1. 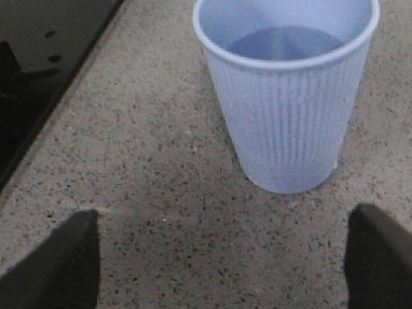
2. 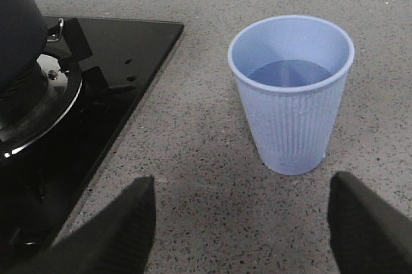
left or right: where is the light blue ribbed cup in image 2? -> right
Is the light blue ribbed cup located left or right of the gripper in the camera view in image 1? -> right
